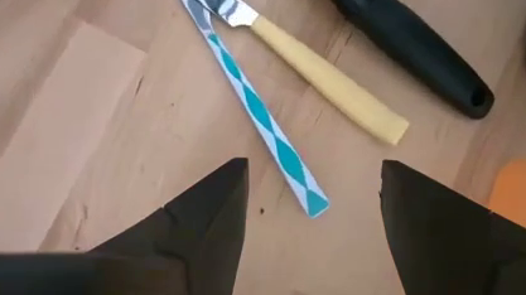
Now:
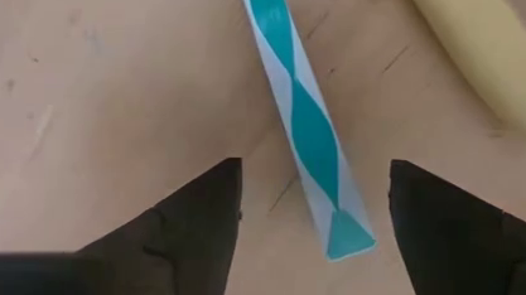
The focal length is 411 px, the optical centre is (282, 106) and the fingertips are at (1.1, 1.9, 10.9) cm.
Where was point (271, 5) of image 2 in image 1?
[259, 107]
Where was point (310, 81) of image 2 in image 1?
[283, 136]
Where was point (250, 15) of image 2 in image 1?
[249, 113]
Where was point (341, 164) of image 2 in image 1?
[304, 169]
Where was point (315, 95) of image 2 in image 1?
[286, 141]
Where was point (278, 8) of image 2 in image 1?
[261, 108]
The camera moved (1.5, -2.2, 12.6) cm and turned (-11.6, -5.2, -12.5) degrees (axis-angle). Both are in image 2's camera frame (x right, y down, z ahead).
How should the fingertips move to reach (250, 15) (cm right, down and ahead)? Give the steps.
Same point in image 1: (249, 113)
Lens distortion: small
Corrected for the turn = (249, 113) rotated by (11.6, 5.2, 12.5) degrees = (294, 26)
Parallax in x = 294 − 250 = 44 px
Pixels from centre = 294 − 282 = 12 px
Depth = (focal length × move right − pixels from centre × move ahead) ÷ parallax = (411 × 1.5 − 12 × 12.6) ÷ 44 = (616.5 − 151.2) ÷ 44 = 465.3 ÷ 44 = 10.6 cm
Right of the camera = (x − centre x) × depth ÷ focal length = (250 − 282) × 10.6 ÷ 411 = -0.8 cm
Down from the camera = (y − centre y) × depth ÷ focal length = (15 − 106) × 10.6 ÷ 411 = -2.3 cm
From the fingertips = (right, down, depth) − fingertips = (-0.8, -2.3, 10.6) − (1.1, 1.9, 10.9) = (-1.9, -4.2, -0.3) cm
Between the fingers? no
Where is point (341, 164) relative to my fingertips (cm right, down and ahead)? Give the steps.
Same point in image 1: (304, 169)
Lens distortion: small
Corrected for the turn = (304, 169) rotated by (11.6, 5.2, 12.5) degrees = (336, 93)
Parallax in y = 93 − 164 = -71 px
Pixels from centre = 93 − 106 = -13 px
Depth = (focal length × move down − pixels from centre × move ahead) ÷ parallax = (411 × (-2.2) − (-13) × 12.6) ÷ (-71) = (-904.2 − (-163.8)) ÷ (-71) = -740.4 ÷ (-71) = 10.4 cm
Right of the camera = (x − centre x) × depth ÷ focal length = (341 − 282) × 10.4 ÷ 411 = 1.5 cm
Down from the camera = (y − centre y) × depth ÷ focal length = (164 − 106) × 10.4 ÷ 411 = 1.5 cm
From the fingertips = (right, down, depth) − fingertips = (1.5, 1.5, 10.4) − (1.1, 1.9, 10.9) = (0.4, -0.4, -0.5) cm
Between the fingers? yes
